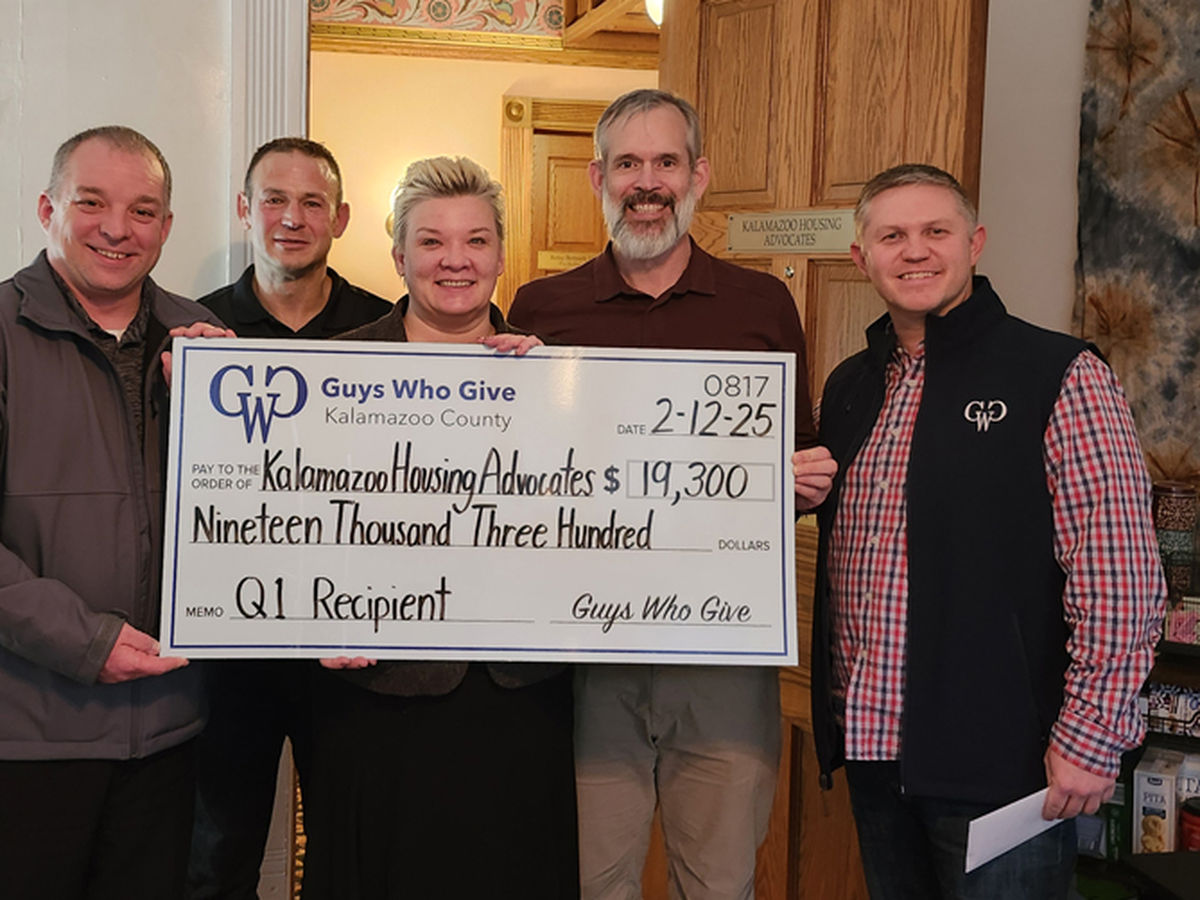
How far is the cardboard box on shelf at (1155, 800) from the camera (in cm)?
223.0
